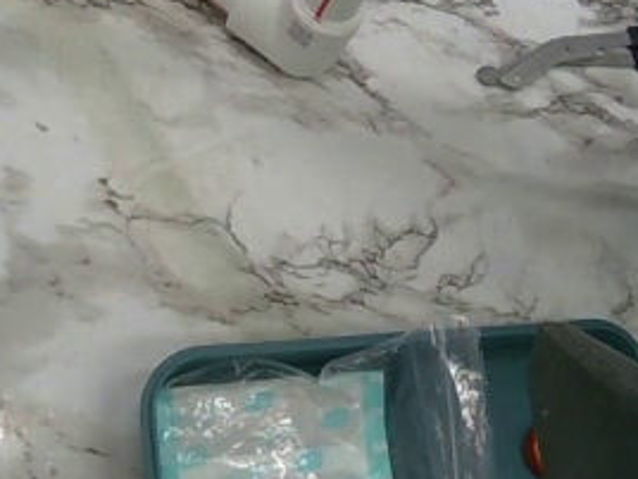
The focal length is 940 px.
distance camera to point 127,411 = 34.6 cm
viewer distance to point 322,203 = 40.4 cm
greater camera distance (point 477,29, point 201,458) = point 477,29
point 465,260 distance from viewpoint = 41.9 cm
